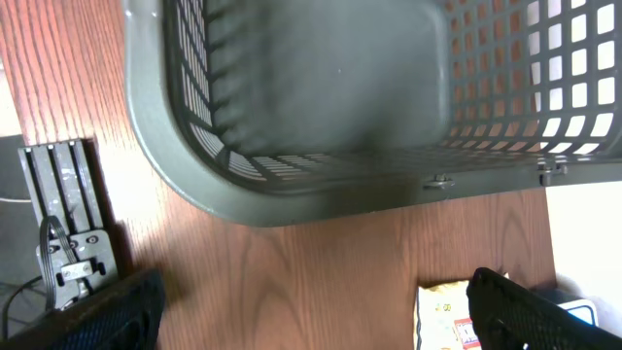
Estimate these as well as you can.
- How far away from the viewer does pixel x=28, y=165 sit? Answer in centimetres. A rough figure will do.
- about 35 centimetres
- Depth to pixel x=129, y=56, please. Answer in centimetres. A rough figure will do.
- about 15 centimetres
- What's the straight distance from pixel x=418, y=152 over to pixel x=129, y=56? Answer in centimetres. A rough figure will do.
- about 36 centimetres
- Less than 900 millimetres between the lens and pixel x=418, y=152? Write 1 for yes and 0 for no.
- 1
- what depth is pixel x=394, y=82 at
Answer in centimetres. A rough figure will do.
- about 46 centimetres
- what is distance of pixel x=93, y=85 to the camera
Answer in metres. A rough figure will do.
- about 0.38 metres
